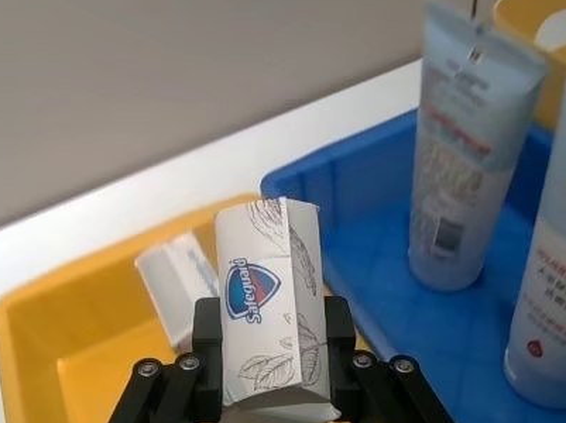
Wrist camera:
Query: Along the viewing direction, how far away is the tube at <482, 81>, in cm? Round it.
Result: 24
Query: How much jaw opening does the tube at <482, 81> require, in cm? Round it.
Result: 5
